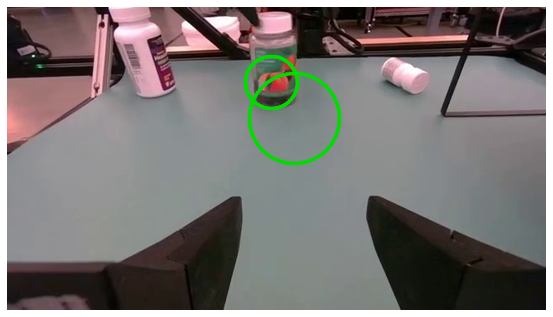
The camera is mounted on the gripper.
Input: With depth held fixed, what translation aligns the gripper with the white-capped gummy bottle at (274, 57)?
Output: Translate 0.014 m left and 0.056 m up.
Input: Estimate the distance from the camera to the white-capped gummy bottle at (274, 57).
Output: About 0.336 m.
